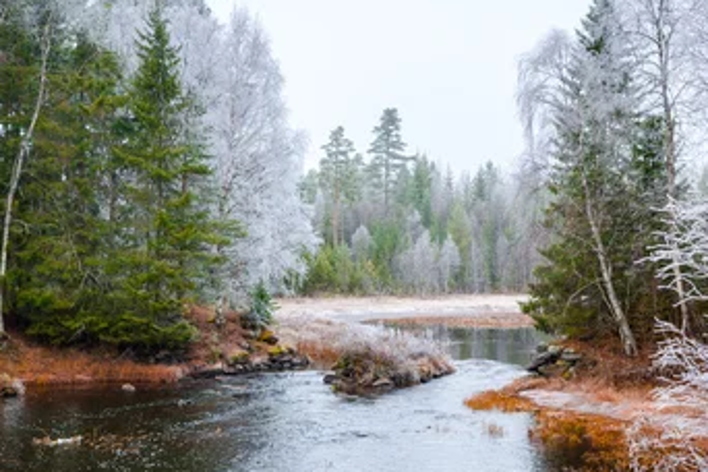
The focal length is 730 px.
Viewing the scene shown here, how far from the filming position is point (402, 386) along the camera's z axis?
2460cm

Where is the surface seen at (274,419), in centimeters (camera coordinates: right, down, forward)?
(-207, 477, 1865)

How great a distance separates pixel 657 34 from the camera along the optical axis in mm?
19283

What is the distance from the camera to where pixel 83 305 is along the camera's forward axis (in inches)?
1054

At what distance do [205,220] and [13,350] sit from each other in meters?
8.14

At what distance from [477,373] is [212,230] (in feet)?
37.1

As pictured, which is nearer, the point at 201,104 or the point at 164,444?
the point at 164,444

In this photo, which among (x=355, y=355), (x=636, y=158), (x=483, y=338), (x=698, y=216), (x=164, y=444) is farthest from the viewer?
(x=483, y=338)

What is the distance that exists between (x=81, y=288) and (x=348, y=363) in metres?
10.0

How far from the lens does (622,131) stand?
21.0 metres

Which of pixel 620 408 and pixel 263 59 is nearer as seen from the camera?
pixel 620 408

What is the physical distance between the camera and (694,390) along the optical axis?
15.5 feet

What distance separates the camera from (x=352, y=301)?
6580 cm

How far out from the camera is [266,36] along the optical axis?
31069 mm

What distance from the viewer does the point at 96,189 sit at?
95.1 feet

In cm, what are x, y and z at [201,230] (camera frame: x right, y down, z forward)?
(-544, -15, 2624)

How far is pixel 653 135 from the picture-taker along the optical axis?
20.5 metres

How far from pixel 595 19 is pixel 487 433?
12.7m

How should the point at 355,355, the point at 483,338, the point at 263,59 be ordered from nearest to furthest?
the point at 355,355
the point at 263,59
the point at 483,338

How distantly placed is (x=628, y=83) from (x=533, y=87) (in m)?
2.61

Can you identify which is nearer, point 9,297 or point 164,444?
point 164,444

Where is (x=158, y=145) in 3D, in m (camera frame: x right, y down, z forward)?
(-6.96, -3.16, 26.34)

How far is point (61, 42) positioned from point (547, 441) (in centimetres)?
2289
